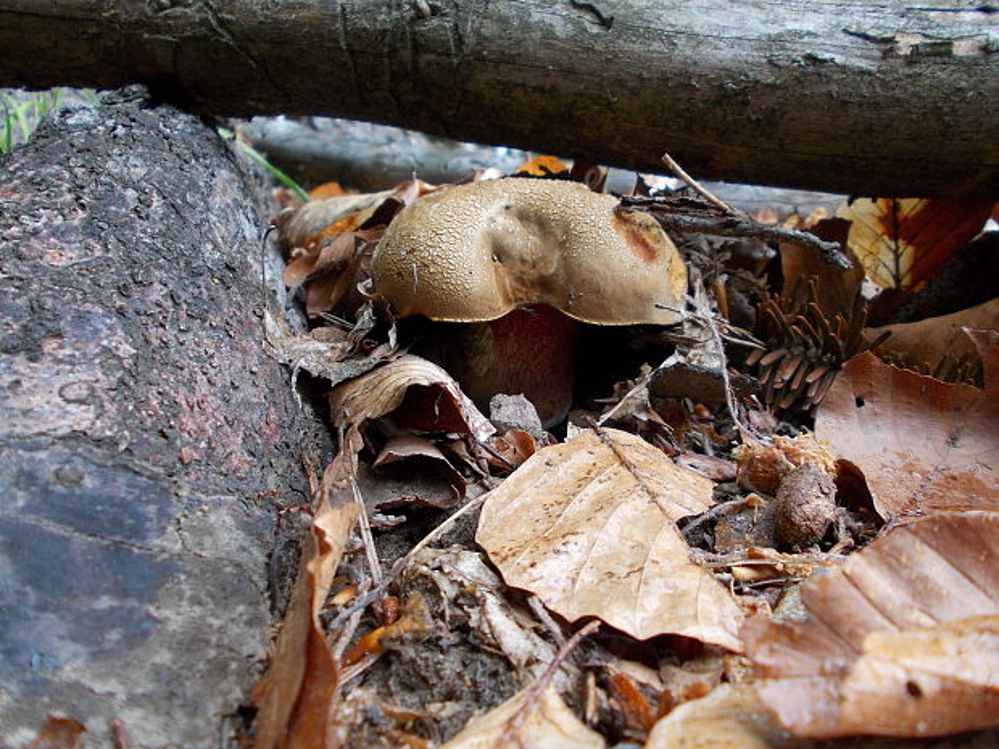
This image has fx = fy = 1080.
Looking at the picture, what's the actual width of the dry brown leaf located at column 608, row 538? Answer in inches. ~1.7 inches
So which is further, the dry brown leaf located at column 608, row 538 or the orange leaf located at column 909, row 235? the orange leaf
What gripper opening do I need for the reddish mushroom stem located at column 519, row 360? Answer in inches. ~1.5 inches
